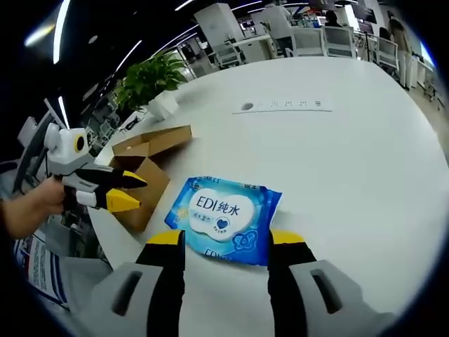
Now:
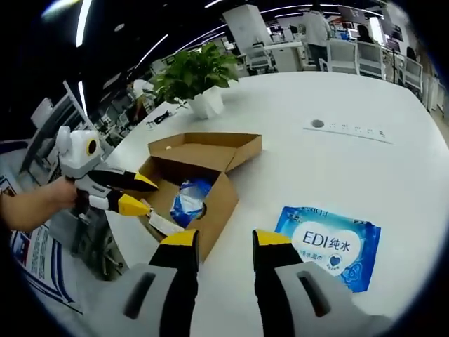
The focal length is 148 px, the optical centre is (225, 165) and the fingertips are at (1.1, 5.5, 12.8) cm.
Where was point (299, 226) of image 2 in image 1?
[196, 193]
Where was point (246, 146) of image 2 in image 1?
[166, 135]
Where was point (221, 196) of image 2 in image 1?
[148, 176]
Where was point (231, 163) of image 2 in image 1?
[153, 150]
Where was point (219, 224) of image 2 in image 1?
[150, 202]
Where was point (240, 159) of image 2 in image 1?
[162, 146]
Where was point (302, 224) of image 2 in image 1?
[198, 191]
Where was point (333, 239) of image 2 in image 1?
[222, 203]
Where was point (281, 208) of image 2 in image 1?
[186, 179]
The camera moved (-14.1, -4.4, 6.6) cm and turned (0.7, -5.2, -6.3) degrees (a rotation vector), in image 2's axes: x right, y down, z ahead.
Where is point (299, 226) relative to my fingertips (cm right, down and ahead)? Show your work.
In image 1: (196, 193)
Lens distortion: too large to triangulate
Depth ≈ 18.5 cm
Right of the camera ≈ 10.8 cm
Down from the camera ≈ 8.9 cm
Offset = (right, down, depth) − fingertips = (10.8, 8.9, 18.5) − (1.1, 5.5, 12.8) = (9.7, 3.4, 5.7) cm
Between the fingers? no
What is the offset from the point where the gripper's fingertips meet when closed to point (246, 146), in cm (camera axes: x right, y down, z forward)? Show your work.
In image 1: (166, 135)
Lens distortion: too large to triangulate
Depth ≈ 27.4 cm
Right of the camera = (x − centre x) × depth / focal length = (246 − 225) × 27.4 / 148 = 3.9 cm
Down from the camera = (y − centre y) × depth / focal length = (146 − 165) × 27.4 / 148 = -3.5 cm
Offset = (right, down, depth) − fingertips = (3.9, -3.5, 27.4) − (1.1, 5.5, 12.8) = (2.8, -9.0, 14.6) cm
Between the fingers? no
